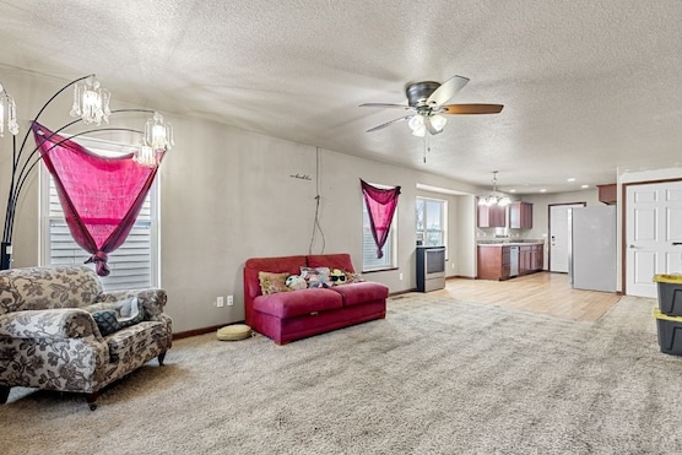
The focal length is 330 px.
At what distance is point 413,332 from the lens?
12.6 feet

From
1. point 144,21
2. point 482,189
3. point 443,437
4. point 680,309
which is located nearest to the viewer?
point 443,437

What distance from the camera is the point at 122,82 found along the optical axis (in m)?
3.04

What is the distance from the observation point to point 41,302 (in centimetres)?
246

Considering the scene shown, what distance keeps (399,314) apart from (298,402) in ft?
9.02

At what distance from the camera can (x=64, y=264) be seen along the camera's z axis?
10.2 feet

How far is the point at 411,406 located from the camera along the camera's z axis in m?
2.17

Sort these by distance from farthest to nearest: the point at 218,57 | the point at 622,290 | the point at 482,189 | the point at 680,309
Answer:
the point at 482,189, the point at 622,290, the point at 680,309, the point at 218,57

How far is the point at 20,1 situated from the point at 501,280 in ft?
29.0

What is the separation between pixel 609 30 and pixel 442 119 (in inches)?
46.5

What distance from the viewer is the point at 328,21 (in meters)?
2.14

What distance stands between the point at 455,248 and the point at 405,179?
3.20m

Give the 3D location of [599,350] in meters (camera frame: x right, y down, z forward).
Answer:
(2.57, 1.23, 3.25)

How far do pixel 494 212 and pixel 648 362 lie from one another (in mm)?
6418

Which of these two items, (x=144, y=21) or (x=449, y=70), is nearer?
(x=144, y=21)

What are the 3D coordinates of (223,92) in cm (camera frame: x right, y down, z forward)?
(-109, -125, 319)

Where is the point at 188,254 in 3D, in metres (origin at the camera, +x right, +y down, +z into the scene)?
(-1.73, 0.32, 3.80)

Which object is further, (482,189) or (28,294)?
(482,189)

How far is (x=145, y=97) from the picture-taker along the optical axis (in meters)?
3.36

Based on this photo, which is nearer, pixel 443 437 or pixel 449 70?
pixel 443 437

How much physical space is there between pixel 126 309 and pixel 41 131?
1.70 metres

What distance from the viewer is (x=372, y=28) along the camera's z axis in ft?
7.21

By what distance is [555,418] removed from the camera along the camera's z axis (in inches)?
79.5
